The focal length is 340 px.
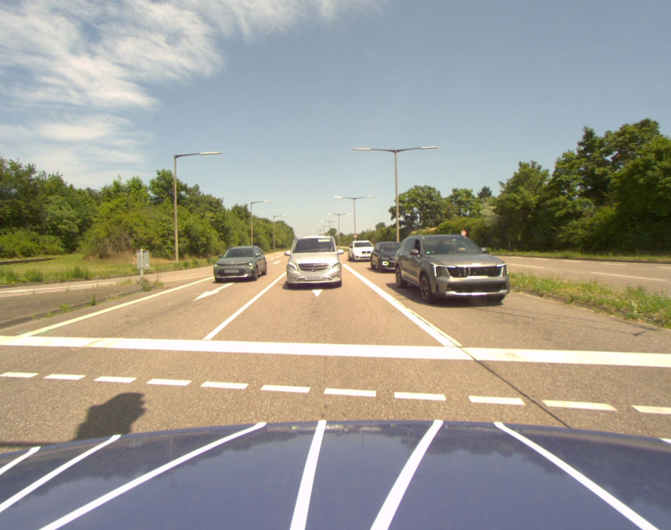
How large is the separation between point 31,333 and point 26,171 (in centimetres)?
5449

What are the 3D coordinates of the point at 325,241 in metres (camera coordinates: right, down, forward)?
(-0.42, -0.90, 12.82)

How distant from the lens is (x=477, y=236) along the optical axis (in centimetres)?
4115

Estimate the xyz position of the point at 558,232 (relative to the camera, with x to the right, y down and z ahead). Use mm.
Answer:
(18784, -2843, 29683)

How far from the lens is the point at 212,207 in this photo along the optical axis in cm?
4778

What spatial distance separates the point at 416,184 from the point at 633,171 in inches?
2141

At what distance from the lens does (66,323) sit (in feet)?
26.0

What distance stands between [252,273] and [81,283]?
10.0 m

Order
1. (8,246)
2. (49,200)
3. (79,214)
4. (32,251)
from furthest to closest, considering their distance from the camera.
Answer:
1. (79,214)
2. (49,200)
3. (32,251)
4. (8,246)

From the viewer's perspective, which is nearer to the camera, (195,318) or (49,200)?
(195,318)

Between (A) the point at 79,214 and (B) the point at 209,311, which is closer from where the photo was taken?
(B) the point at 209,311

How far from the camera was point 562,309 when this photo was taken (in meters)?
7.99

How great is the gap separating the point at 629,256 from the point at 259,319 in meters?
24.9

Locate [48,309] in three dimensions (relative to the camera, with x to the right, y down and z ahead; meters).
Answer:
(-7.84, 1.20, 9.12)

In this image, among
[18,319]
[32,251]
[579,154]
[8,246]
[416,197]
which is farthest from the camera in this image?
[416,197]

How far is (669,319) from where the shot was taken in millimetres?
6007

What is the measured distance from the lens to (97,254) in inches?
1181

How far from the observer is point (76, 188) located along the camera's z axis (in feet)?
193

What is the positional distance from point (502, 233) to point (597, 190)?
28.5 ft

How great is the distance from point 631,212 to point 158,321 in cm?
3175

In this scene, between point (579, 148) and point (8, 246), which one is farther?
point (8, 246)

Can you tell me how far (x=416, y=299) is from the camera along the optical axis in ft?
32.1

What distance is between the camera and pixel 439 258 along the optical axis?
878 cm
